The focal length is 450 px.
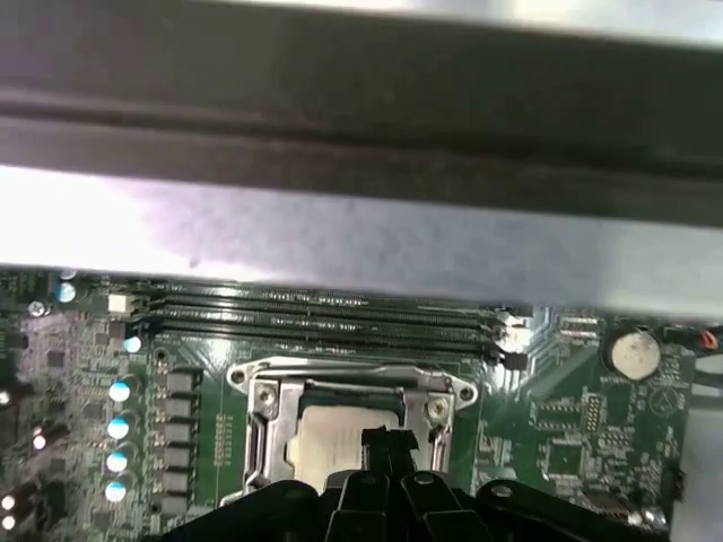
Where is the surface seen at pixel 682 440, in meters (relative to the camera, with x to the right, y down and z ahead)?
(0.140, 0.071, 0.192)

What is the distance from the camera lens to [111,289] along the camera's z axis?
170 mm

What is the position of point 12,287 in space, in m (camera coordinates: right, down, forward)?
(-0.143, 0.004, 0.181)

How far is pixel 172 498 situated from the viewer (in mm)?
183

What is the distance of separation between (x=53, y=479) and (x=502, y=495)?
0.186m

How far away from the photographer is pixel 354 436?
0.590 feet

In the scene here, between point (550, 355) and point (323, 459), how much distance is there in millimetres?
104

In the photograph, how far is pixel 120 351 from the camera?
0.603 ft

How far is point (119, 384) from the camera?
0.176 metres

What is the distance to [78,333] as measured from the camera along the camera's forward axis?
183 mm

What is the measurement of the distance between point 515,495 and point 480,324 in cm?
8.4

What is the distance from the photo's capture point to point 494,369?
0.187 metres

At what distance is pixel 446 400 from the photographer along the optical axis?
0.183 meters

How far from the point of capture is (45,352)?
0.601ft

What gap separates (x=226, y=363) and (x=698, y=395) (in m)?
0.215

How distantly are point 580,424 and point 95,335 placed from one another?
0.207m

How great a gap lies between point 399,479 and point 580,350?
10.9 centimetres

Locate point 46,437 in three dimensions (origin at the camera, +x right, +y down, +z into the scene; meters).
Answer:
(-0.125, 0.064, 0.176)
